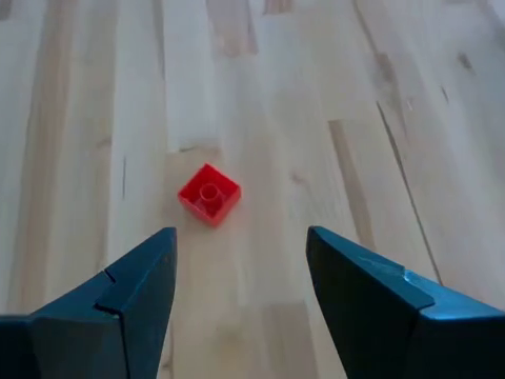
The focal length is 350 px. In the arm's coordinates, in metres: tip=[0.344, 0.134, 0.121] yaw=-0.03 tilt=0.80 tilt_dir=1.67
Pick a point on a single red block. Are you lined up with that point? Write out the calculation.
Single red block: pixel (208, 195)
Spot straight below the gripper: (260, 298)
Offset right in the picture ~ -0.033 m
Offset up in the picture ~ 0.068 m
Picture right, in the arm's axes = (cos(yaw), sin(yaw)) = (cos(-0.03), sin(-0.03)) = (1.000, -0.030)
Picture up, in the arm's axes = (-sin(yaw), cos(yaw)) = (0.030, 1.000)
Move = offset right * picture right + offset up * picture up = -0.033 * (1.000, -0.030) + 0.068 * (0.030, 1.000) = (-0.031, 0.069) m
Target = tip + move = (0.344, 0.134) + (-0.031, 0.069) = (0.313, 0.203) m
Distance to move = sqrt((-0.031)**2 + 0.069**2) = 0.076 m
Lined up (within 0.02 m)? 0.076 >= 0.02, so no
